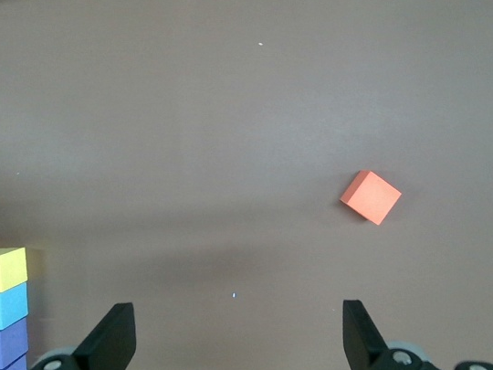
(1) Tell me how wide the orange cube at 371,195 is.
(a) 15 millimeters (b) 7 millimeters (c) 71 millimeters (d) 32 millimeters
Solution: (c)
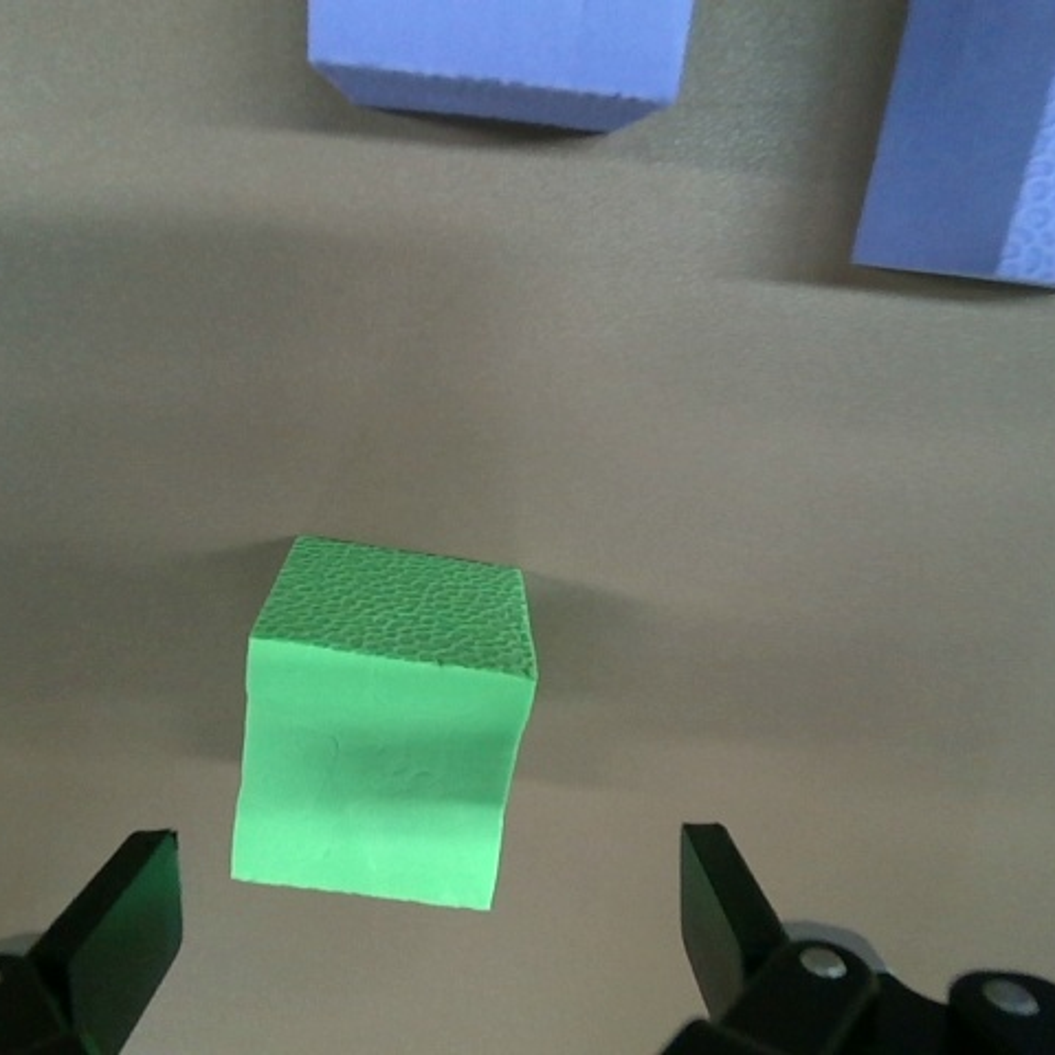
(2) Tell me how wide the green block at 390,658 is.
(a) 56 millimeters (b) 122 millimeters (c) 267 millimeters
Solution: (a)
